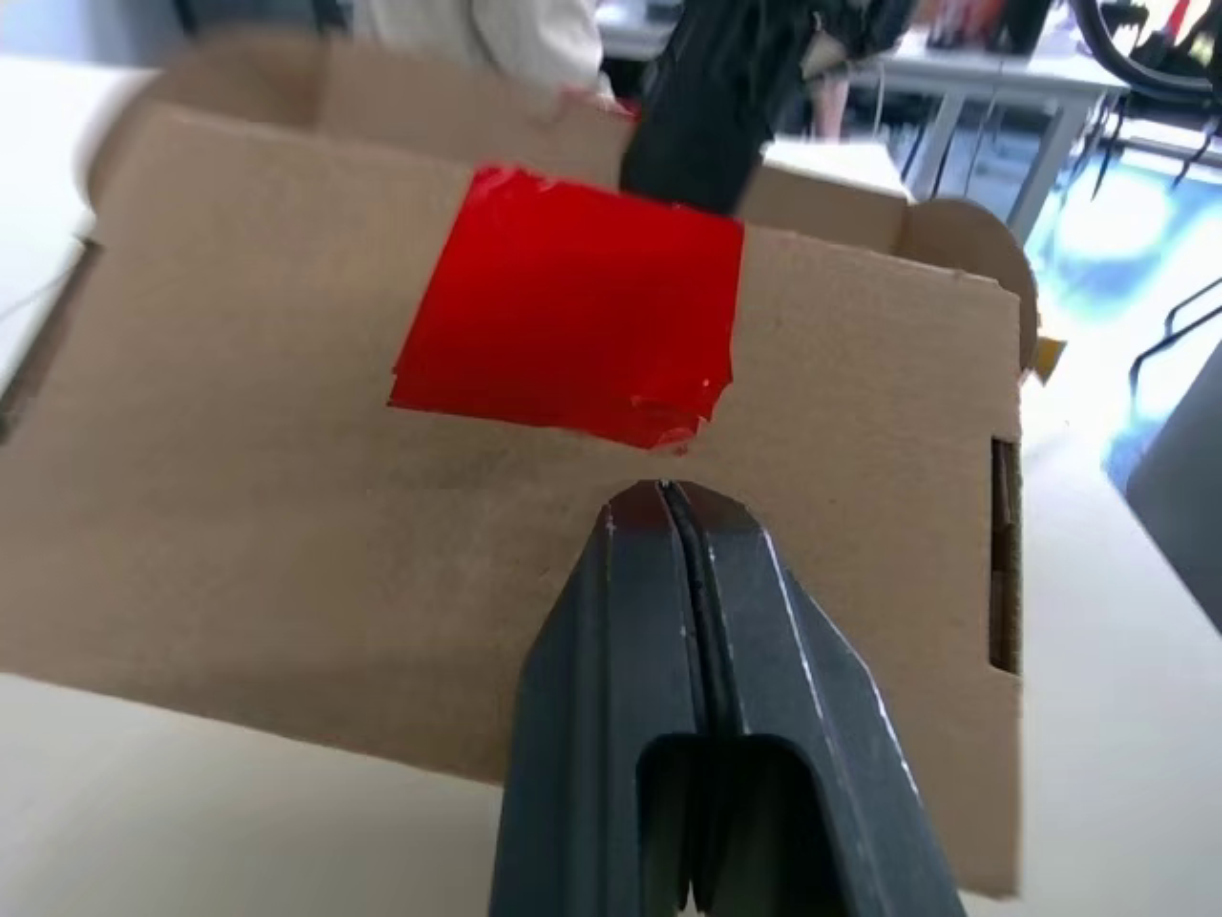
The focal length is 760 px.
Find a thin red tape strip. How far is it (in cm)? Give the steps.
Location: (579, 304)
Endpoints: (430, 283), (730, 333)
Size in pixels = √((730 - 430)² + (333 - 283)²) = 304 px
Physical size ≈ 4.6 cm
Depth = focal length × physical size / size in pixels = 760 × 4.6 / 304 = 11.5 cm
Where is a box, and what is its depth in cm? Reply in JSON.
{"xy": [243, 543], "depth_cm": 9.8}
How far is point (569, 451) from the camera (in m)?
0.105
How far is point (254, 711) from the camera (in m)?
0.089
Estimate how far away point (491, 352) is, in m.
0.112
